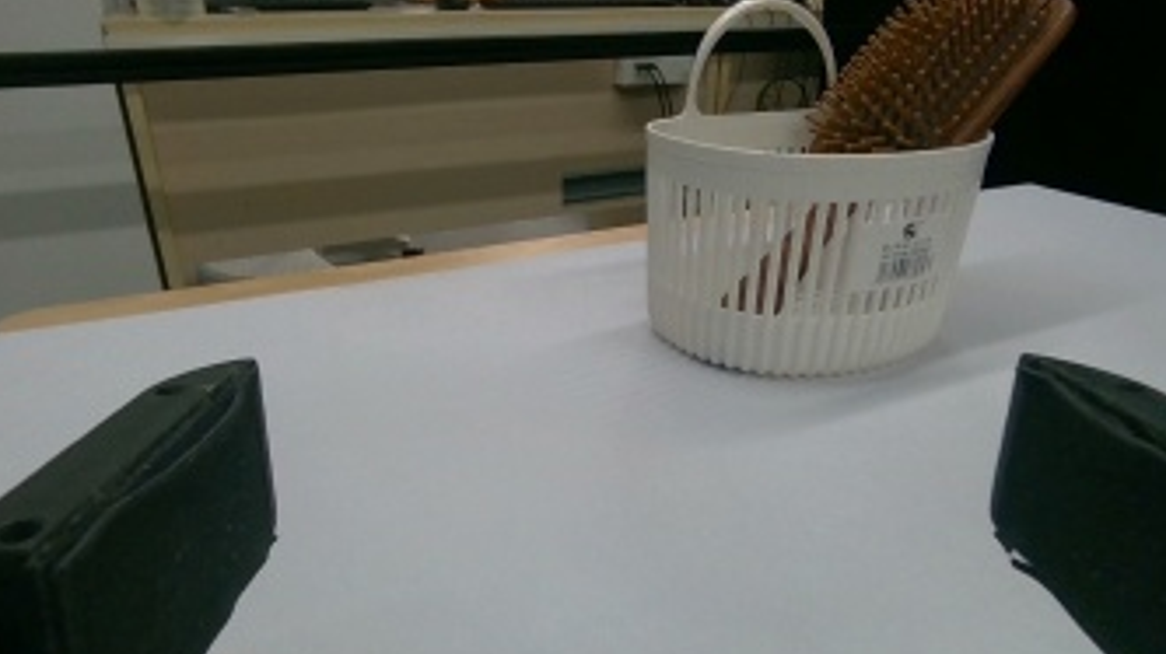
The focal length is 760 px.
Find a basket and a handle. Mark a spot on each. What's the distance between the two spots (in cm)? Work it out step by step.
Basket: at (803, 243), depth ≈ 31.2 cm
Handle: at (768, 1), depth ≈ 37.3 cm
Offset in the image plane ≈ 12.7 cm
Depth offset = 37.3 - 31.2 = 6.1 cm
Distance = √(offset in the image plane² + depth offset²) = √(12.7² + 6.1²) = 14.1 cm
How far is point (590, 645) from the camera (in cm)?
20.5
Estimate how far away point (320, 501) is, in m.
0.263
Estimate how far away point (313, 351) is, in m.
0.374
